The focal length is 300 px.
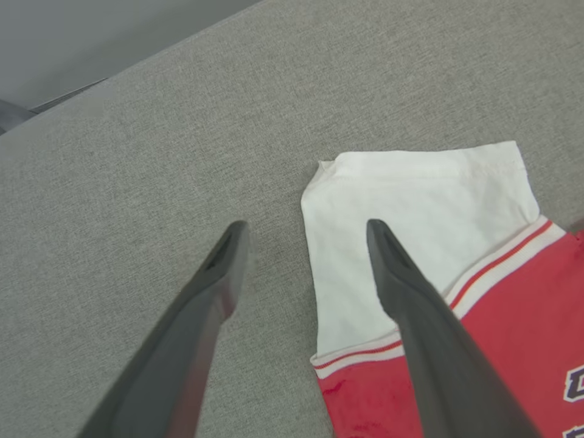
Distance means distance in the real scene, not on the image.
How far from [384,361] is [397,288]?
131 millimetres

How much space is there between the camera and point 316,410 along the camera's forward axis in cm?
18.6

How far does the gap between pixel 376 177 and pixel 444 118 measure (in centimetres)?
6.2

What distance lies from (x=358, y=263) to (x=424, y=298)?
0.113 metres

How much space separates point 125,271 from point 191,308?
150mm

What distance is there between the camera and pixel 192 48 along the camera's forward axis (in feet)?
0.696

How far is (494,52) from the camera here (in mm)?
191

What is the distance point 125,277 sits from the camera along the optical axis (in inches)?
7.74

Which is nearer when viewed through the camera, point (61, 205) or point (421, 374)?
point (421, 374)

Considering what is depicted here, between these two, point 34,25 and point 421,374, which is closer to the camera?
point 421,374

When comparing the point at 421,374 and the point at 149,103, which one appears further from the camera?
the point at 149,103

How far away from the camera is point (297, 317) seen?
0.188 meters

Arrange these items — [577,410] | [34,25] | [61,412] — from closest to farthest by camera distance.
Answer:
1. [577,410]
2. [61,412]
3. [34,25]

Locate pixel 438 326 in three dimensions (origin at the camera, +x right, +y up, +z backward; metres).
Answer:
(0.032, -0.023, -0.063)

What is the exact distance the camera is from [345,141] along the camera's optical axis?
0.192 meters

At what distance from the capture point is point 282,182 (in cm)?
19.3

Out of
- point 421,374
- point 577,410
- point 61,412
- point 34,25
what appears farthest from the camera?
point 34,25

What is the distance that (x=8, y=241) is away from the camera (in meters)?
0.208

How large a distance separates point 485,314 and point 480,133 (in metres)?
0.115

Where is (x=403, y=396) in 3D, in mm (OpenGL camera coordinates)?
(68, -109, -181)

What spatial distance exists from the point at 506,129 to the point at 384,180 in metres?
0.090

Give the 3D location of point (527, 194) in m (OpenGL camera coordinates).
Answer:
(0.149, 0.016, -0.180)

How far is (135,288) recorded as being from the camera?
0.642ft
